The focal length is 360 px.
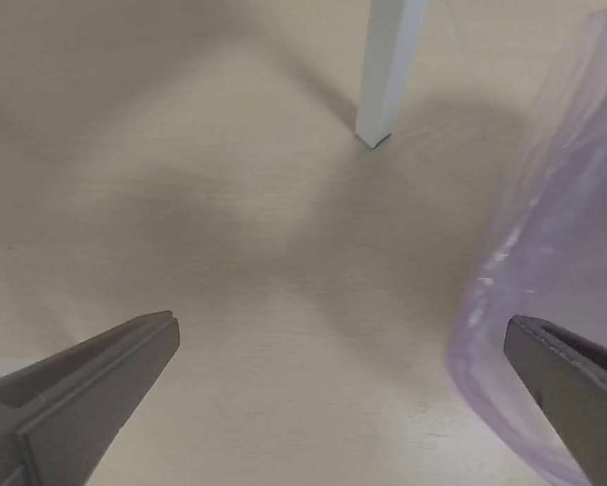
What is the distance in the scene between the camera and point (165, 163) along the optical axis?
32.8 cm

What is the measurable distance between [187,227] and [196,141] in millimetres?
84

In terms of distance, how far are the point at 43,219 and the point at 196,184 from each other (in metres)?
0.166

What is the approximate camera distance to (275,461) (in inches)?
10.66

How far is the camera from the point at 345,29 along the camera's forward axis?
352 mm

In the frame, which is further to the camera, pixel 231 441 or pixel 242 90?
pixel 242 90

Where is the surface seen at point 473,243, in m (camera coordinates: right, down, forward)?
(0.144, 0.005, 0.294)

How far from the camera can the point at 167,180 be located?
1.063 feet

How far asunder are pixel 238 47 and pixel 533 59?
34.1 centimetres

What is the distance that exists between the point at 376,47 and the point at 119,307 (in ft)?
0.950

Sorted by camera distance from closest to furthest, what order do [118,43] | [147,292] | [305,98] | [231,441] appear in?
[231,441]
[147,292]
[305,98]
[118,43]

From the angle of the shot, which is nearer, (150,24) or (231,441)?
(231,441)

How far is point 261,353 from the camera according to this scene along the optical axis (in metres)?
0.289

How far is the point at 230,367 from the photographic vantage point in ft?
0.944

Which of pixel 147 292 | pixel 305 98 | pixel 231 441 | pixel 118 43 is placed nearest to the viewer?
pixel 231 441

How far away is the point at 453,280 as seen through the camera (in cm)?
29.0

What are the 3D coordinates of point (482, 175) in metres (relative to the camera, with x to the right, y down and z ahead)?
(0.164, -0.056, 0.306)

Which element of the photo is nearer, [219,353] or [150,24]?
[219,353]

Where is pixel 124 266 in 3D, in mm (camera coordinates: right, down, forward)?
(-156, 26, 310)

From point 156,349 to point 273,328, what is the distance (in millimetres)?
201

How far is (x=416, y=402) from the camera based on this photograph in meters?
0.273

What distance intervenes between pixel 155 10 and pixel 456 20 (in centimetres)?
37.8

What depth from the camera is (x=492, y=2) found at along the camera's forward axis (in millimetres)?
349
